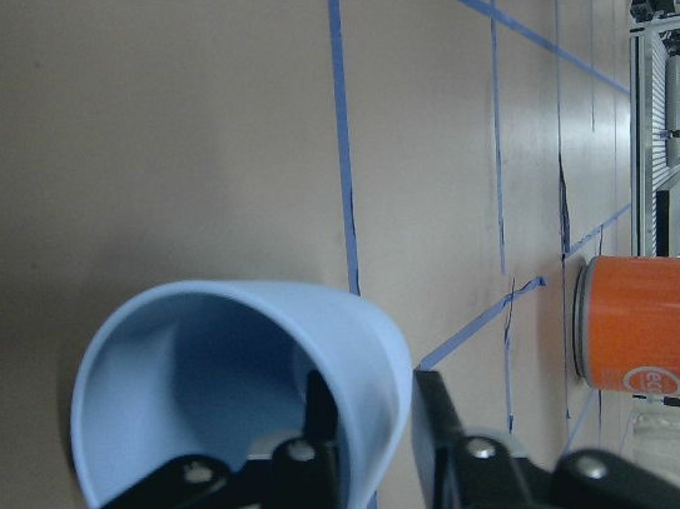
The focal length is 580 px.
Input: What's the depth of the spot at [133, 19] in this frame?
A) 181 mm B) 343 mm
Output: A) 181 mm
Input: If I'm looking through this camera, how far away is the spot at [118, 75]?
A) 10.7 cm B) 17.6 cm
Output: B) 17.6 cm
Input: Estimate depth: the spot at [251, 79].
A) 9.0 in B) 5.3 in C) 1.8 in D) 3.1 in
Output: A) 9.0 in
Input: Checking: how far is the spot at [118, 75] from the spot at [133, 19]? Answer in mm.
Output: 20 mm.
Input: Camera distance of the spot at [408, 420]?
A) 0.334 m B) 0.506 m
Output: A) 0.334 m
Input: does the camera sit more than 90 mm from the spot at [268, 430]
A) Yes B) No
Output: A) Yes
